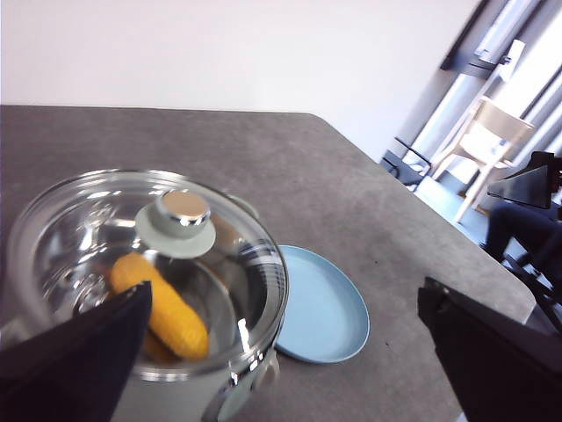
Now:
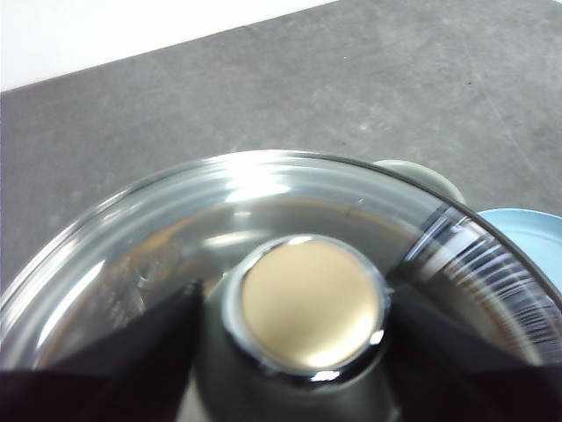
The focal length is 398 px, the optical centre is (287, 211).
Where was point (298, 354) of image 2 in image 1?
[177, 213]
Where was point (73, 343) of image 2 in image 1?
[59, 231]
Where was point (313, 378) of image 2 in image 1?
[180, 221]
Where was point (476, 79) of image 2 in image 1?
[299, 180]
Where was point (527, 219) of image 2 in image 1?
[304, 254]
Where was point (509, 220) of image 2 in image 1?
[294, 253]
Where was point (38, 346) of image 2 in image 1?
[46, 225]
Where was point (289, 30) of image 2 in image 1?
[187, 120]
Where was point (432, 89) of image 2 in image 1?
[272, 179]
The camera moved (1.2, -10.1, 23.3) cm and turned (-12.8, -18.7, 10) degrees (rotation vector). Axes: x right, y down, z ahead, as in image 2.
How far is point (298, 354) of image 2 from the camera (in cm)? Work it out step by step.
Match in image 1: (177, 213)
Lens distortion: small
Corrected for the turn = (177, 213) rotated by (12.8, 18.7, -10) degrees = (303, 132)
Disparity in y = 132 - 354 = -222 px
Pixels from centre = 132 - 211 = -79 px
Depth = (focal length * move down - pixels from centre * move ahead) / disparity = (398 * (-10.1) - (-79) * 23.3) / (-222) = (-4019.8 - (-1840.7)) / (-222) = -2179.1 / (-222) = 9.8 cm
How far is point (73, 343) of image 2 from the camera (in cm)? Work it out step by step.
Match in image 1: (59, 231)
Lens distortion: small
Corrected for the turn = (59, 231) rotated by (12.8, 18.7, -10) degrees = (207, 169)
Disparity in y = 169 - 343 = -174 px
Pixels from centre = 169 - 211 = -42 px
Depth = (focal length * move down - pixels from centre * move ahead) / disparity = (398 * (-10.1) - (-42) * 23.3) / (-174) = (-4019.8 - (-978.6)) / (-174) = -3041.2 / (-174) = 17.5 cm
